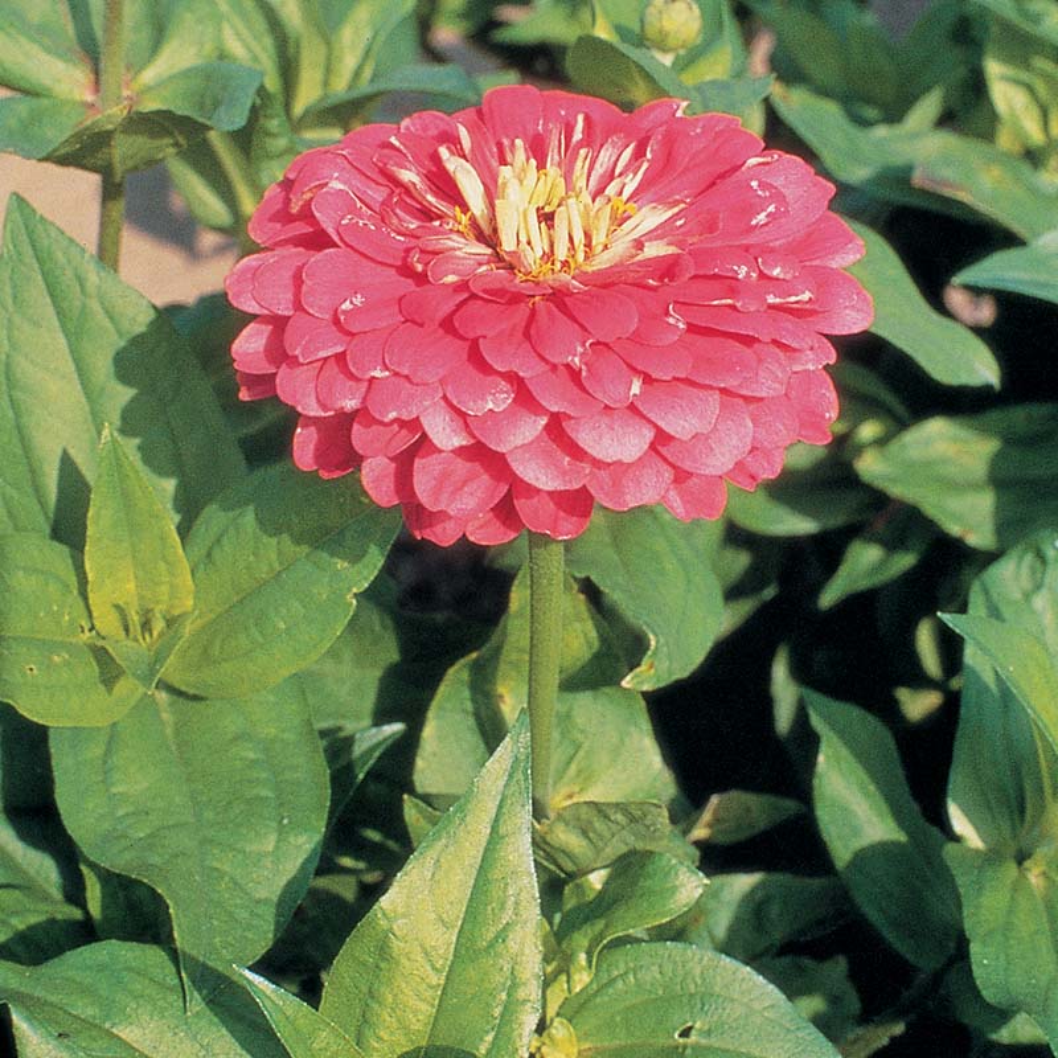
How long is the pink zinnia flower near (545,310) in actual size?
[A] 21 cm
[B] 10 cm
[B] 10 cm
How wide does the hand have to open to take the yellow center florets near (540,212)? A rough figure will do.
3 cm
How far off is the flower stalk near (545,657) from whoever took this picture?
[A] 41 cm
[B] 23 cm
[A] 41 cm
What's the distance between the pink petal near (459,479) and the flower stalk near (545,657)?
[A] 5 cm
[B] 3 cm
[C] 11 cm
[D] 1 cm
[A] 5 cm
